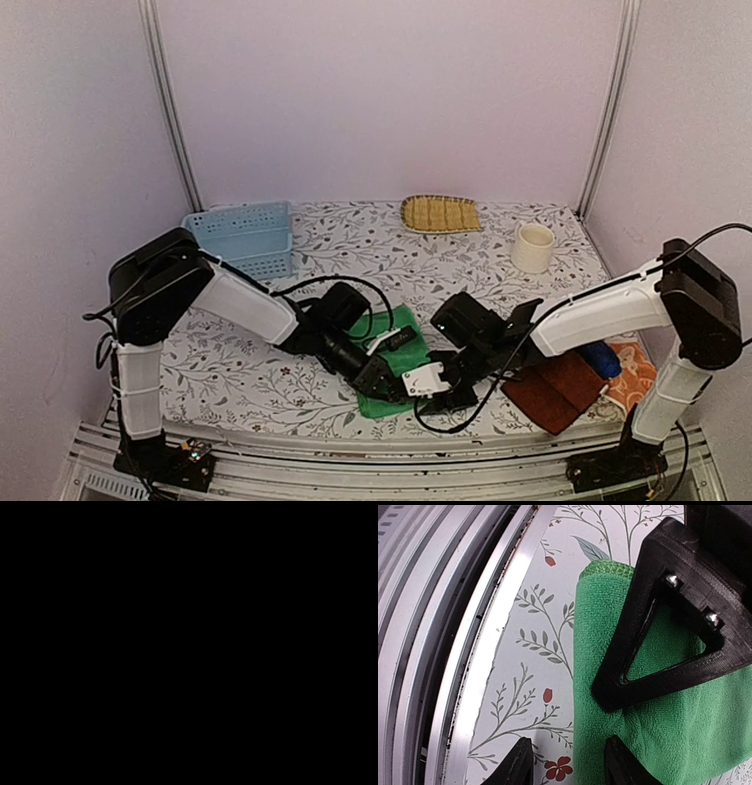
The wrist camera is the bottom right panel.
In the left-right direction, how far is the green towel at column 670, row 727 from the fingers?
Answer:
Right: 5.7 centimeters.
